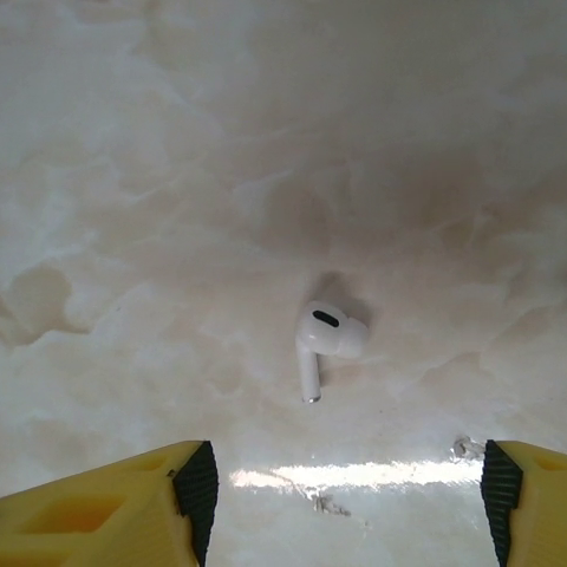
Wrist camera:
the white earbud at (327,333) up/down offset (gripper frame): 1 mm up.
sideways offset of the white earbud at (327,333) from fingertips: 6 mm to the left.
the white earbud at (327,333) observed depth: 136 mm.
